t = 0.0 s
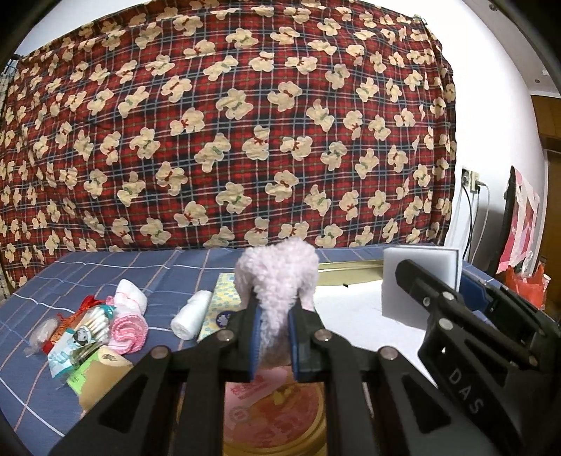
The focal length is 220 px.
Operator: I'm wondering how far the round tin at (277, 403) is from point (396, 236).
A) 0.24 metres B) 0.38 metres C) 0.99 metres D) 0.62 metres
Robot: D
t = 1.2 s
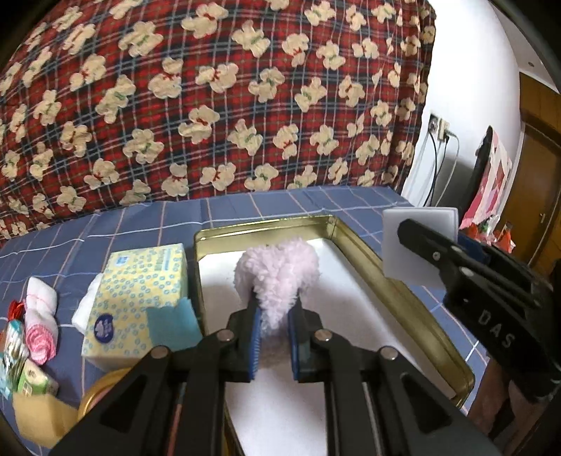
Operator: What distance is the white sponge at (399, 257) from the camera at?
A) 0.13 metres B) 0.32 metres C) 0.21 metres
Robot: A
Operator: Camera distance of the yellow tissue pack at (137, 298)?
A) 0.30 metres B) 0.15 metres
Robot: B
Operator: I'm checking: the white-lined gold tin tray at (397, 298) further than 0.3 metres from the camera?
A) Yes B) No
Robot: B
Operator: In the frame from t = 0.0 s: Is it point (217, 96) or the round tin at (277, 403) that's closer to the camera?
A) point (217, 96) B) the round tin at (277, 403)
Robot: B
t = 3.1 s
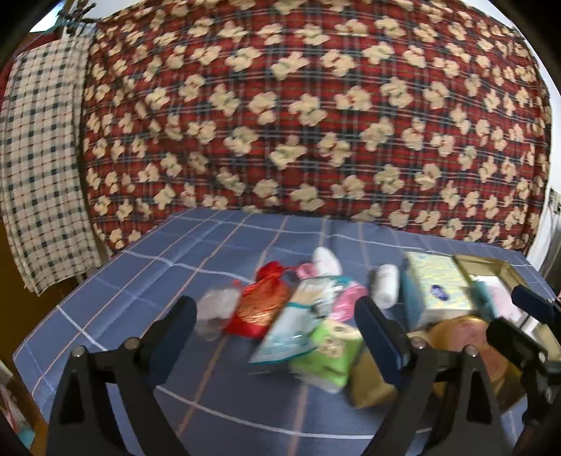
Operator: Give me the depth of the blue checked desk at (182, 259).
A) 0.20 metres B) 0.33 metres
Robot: B
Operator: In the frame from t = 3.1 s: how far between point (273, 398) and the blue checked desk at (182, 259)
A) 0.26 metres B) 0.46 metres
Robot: A
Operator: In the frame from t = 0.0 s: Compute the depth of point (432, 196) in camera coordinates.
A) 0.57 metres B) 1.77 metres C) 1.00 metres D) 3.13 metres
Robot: A
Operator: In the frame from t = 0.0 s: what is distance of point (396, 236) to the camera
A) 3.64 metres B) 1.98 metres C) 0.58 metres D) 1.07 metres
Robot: C
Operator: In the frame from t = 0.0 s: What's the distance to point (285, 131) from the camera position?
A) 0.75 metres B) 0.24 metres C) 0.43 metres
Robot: C
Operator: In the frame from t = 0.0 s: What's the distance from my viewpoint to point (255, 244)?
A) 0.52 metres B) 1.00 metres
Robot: A
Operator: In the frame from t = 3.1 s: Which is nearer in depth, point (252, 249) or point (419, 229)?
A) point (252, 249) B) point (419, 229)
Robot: A
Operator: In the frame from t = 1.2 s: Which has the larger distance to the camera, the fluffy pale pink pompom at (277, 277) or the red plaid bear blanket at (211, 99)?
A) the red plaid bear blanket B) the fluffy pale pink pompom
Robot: A
